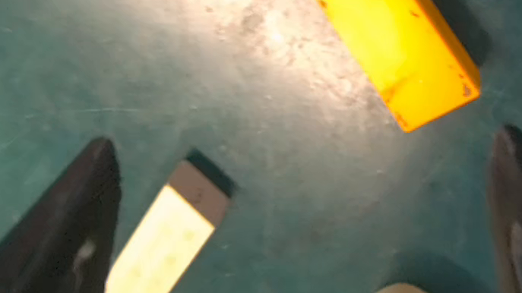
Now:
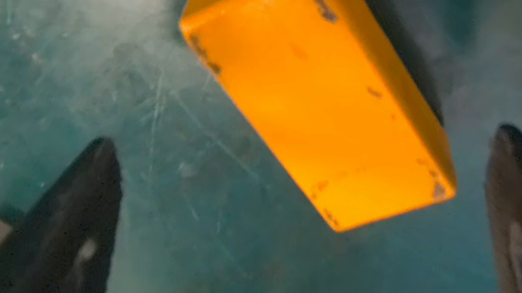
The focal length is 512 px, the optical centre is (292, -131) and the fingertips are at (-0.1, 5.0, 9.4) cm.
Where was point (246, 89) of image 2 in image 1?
[341, 18]
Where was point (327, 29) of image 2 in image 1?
out of view
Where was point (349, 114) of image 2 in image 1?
[402, 32]
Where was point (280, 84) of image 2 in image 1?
[360, 13]
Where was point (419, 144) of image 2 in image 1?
[448, 52]
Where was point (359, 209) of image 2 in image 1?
[419, 111]
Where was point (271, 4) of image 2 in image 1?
out of view
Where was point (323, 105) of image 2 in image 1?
[385, 25]
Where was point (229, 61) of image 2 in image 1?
out of view
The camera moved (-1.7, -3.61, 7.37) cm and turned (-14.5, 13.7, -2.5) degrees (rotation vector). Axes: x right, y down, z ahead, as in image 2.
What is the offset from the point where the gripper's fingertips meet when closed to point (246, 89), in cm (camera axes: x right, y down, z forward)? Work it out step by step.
Same point in image 1: (341, 18)
Lens distortion: small
With the camera's turn undone = (341, 18) rotated by (14.5, -13.7, 2.5) degrees = (214, -116)
Parallax in y = -116 - 89 = -205 px
Pixels from centre = -116 - (-131) = 15 px
Depth = (focal length · move down - pixels from centre · move ahead) / parallax = (512 · (-3.61) - 15 · 7.37) / (-205) = (-1848.32 - 110.55) / (-205) = -1958.87 / (-205) = 9.6 cm
Right of the camera ≈ -0.9 cm
Down from the camera ≈ 3.9 cm
Offset = (right, down, depth) - fingertips = (-0.9, 3.9, 9.6) - (-0.1, 5.0, 9.4) = (-0.8, -1.1, 0.2) cm
Would the fingertips close on that exact spot? maybe
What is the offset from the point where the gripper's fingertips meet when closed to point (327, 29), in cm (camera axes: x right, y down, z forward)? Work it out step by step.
Same point in image 1: out of view, so can't triangulate
Depth ≈ 8.6 cm
Right of the camera ≈ 0.6 cm
Down from the camera ≈ 2.5 cm
Offset = (right, down, depth) - fingertips = (0.6, 2.5, 8.6) - (-0.1, 5.0, 9.4) = (0.7, -2.5, -0.8) cm
Would the fingertips close on that exact spot? no
